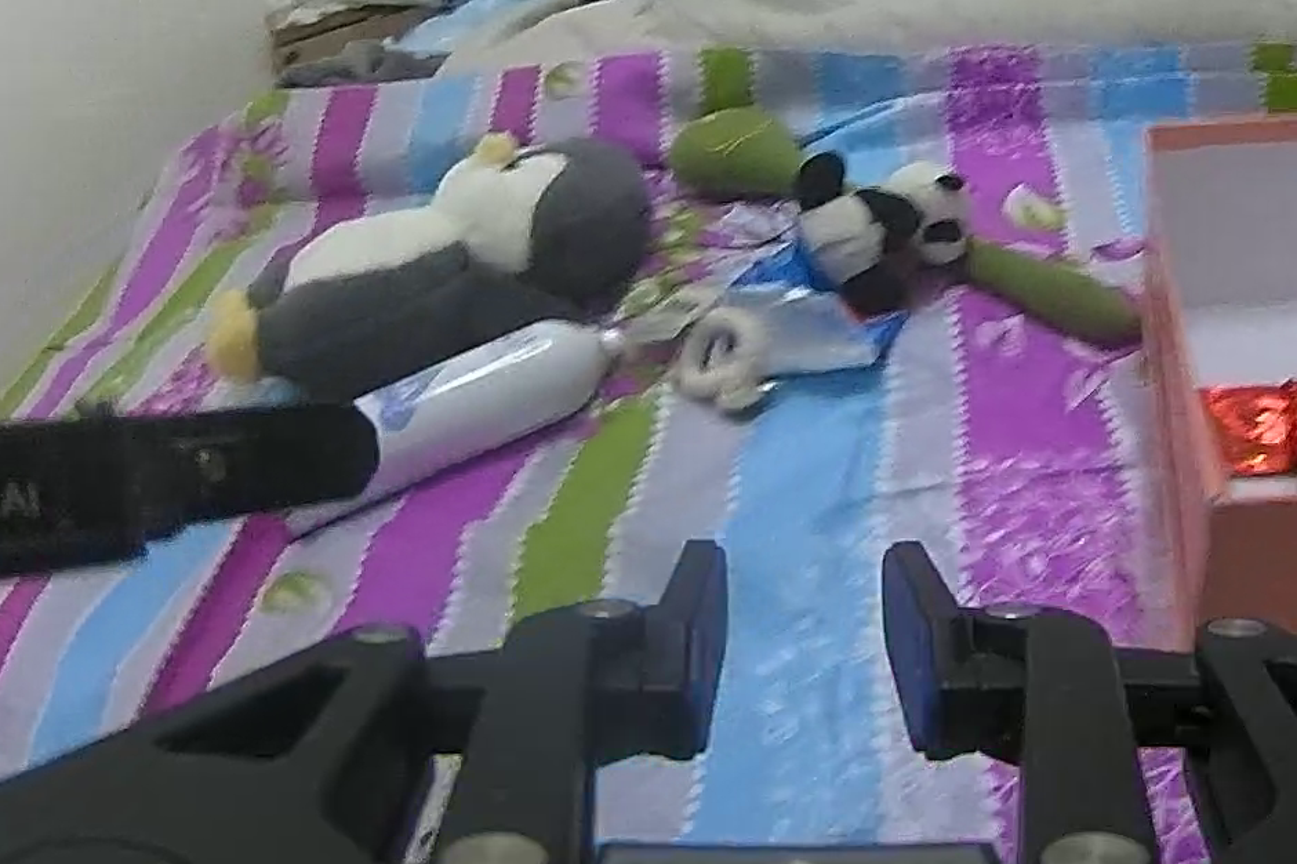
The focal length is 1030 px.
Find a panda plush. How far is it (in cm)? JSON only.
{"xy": [853, 236], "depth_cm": 60.2}
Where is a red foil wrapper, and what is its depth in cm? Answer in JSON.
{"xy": [1260, 423], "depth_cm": 44.8}
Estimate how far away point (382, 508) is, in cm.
54.8
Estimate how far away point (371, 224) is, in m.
0.647
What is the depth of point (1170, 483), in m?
0.401
